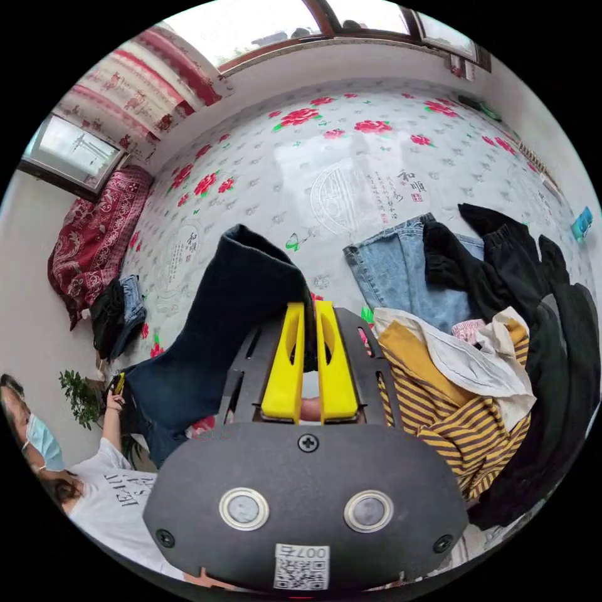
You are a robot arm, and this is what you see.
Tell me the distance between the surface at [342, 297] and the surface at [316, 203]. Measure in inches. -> The distance is about 10.9 in.
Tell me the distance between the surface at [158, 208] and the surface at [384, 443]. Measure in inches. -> The distance is about 53.5 in.
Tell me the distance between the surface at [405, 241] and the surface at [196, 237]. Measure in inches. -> The distance is about 27.3 in.
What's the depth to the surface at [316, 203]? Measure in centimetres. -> That's 43.9 cm.
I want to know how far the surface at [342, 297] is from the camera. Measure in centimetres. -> 38.2 cm, roughly.
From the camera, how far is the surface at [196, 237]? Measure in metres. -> Estimated at 0.578 m.
